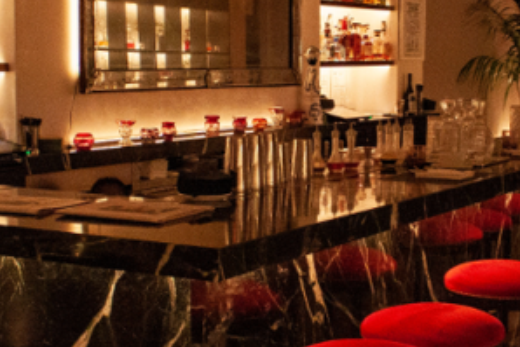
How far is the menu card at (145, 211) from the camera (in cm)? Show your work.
Opposite edges: (61, 209), (212, 213)
Physical span ≈ 38.7 cm
Span in the image = √((212 − 61)² + (213 − 209)²) = 151 px
Focal length ≈ 1100 px
Distance = focal length × physical span ÷ span in the image = 1100 × 38.7 ÷ 151 = 281.9 cm
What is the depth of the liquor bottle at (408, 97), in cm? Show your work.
Opposite edges: (407, 73), (410, 115)
Physical span ≈ 31.1 cm
Span in the image = √((410 − 407)² + (115 − 73)²) = 42 px
Distance = focal length × physical span ÷ span in the image = 1100 × 31.1 ÷ 42 = 814.5 cm
